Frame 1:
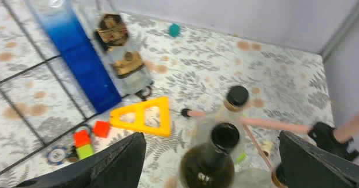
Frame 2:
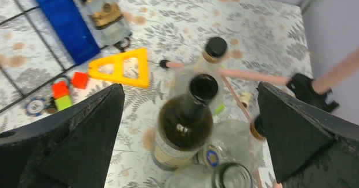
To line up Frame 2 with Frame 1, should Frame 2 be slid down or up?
down
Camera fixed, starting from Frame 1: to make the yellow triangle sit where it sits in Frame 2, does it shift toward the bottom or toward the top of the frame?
toward the top
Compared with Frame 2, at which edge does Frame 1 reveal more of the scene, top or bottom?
top
